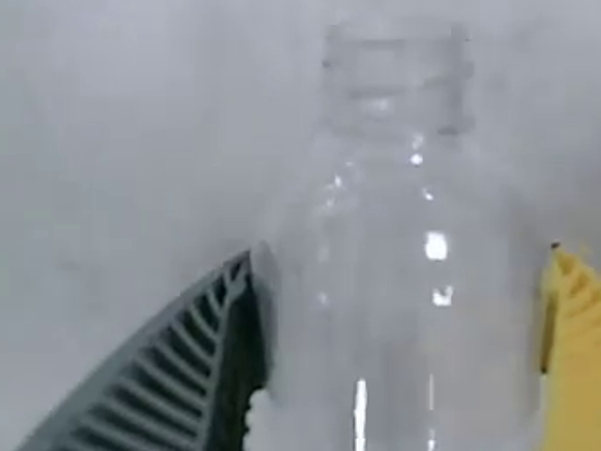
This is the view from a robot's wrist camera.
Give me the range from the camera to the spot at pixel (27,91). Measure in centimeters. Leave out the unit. 18.4
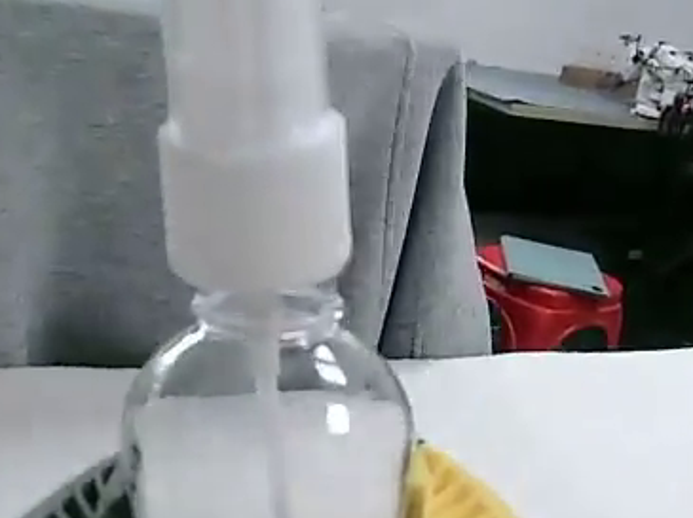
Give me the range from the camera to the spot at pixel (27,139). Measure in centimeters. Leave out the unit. 34.0
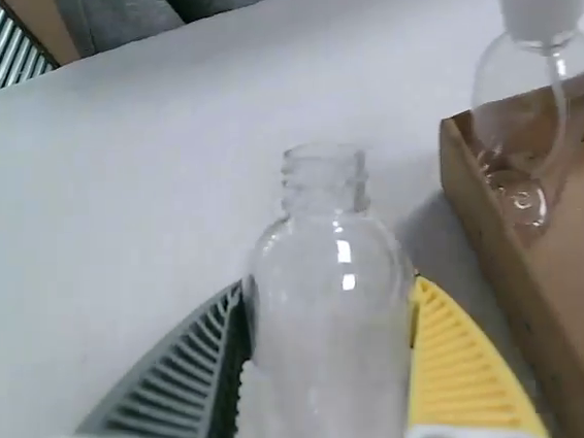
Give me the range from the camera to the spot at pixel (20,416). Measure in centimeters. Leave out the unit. 23.8
